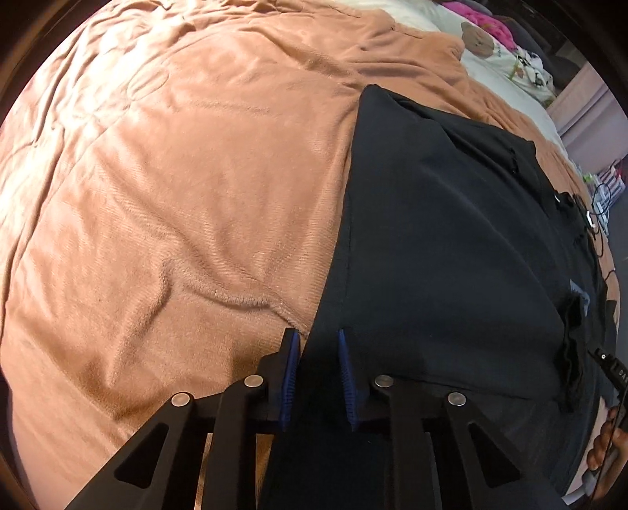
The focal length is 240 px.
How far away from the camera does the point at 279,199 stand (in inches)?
5.47

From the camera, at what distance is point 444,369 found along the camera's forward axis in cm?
11.9

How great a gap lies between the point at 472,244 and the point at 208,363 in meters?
0.18

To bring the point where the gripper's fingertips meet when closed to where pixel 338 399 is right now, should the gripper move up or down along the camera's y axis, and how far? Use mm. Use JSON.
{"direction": "down", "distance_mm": 32}

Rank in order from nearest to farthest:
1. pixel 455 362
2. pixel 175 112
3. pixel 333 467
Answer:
pixel 333 467
pixel 455 362
pixel 175 112

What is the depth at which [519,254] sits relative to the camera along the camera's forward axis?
15.7cm

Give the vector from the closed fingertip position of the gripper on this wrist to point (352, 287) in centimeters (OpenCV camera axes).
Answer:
(2.1, -2.5, 0.0)

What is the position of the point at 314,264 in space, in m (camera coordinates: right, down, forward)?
(0.000, -0.003, 0.130)

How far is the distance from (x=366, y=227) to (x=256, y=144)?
3.80 inches

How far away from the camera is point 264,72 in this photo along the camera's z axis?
175 millimetres

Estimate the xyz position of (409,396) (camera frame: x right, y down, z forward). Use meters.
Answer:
(0.031, 0.041, 0.067)

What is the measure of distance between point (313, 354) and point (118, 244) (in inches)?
5.21

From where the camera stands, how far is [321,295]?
12.6 centimetres

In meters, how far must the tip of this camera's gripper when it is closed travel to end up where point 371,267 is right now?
0.05

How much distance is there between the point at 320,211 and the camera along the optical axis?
142mm

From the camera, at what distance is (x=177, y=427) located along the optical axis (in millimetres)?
50

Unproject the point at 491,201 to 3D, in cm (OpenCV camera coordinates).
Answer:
(16.4, -6.5, 17.3)

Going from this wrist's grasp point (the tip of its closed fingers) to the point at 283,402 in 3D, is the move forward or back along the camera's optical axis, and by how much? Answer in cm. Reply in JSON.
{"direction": "back", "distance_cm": 6.2}

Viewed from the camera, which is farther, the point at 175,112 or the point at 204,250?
the point at 175,112

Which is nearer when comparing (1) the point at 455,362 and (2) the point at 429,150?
(1) the point at 455,362

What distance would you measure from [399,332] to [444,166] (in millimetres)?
146

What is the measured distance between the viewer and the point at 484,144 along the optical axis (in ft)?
0.64

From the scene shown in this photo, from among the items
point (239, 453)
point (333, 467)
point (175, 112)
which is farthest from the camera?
point (175, 112)

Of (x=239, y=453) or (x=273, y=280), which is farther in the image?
(x=273, y=280)

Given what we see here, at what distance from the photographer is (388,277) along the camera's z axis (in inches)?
5.26

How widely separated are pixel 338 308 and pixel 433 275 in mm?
65
